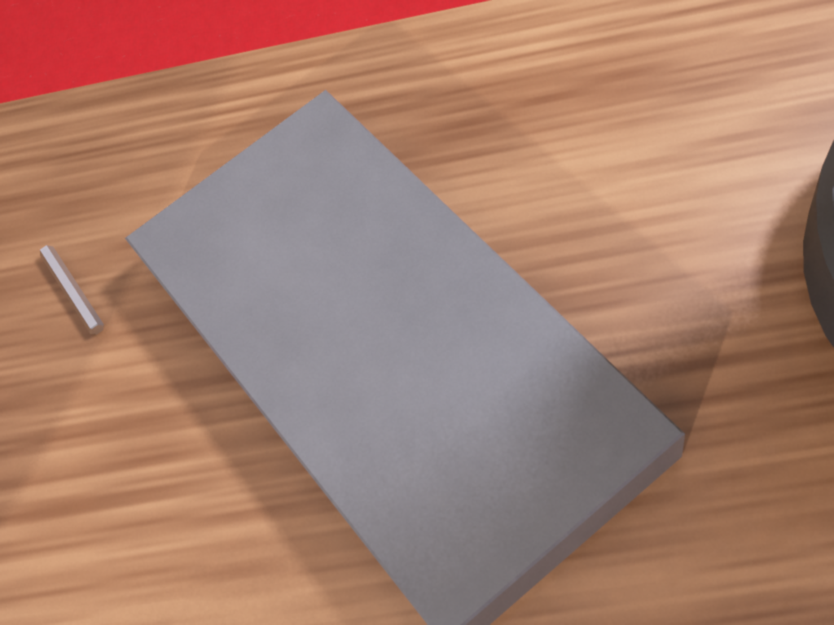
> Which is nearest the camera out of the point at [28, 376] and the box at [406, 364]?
the box at [406, 364]
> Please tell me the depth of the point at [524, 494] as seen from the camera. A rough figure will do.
30 centimetres
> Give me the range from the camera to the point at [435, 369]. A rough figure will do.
32 centimetres
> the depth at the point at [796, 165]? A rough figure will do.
35 centimetres
